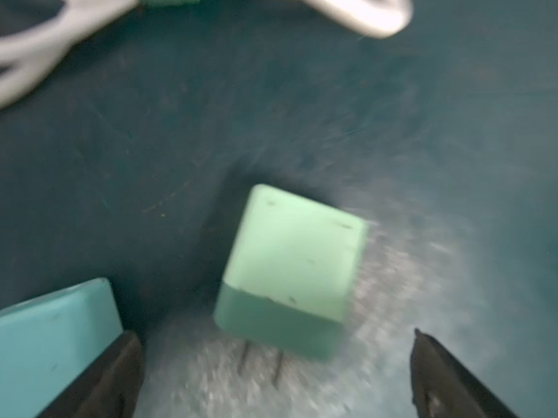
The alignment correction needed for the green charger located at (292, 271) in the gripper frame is 0.6 centimetres to the right and 1.7 centimetres up.
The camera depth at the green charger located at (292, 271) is 9.9 centimetres.
